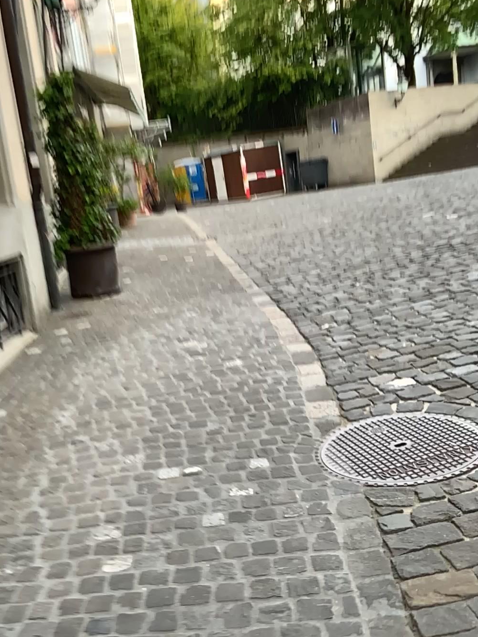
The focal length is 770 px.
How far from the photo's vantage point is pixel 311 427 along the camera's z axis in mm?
3617

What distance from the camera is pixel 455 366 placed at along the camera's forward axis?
409cm

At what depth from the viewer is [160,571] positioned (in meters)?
2.50

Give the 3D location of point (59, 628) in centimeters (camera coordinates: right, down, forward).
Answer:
(-53, 92, 225)

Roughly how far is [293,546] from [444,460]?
32.8 inches

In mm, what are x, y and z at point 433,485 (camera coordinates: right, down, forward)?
(728, 626, 2877)

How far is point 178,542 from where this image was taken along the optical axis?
2662mm

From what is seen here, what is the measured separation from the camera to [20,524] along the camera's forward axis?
114 inches

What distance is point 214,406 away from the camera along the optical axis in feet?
13.1

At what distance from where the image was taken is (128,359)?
497cm

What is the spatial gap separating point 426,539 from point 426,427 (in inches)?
36.2

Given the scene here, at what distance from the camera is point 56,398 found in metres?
4.34

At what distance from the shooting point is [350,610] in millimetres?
2214

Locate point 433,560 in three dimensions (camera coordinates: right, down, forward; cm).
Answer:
(61, 76, 241)
